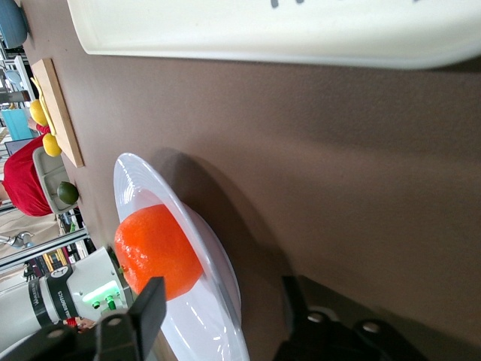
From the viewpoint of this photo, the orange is 192 mm away.
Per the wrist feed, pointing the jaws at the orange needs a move up.
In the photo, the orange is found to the left of the gripper.
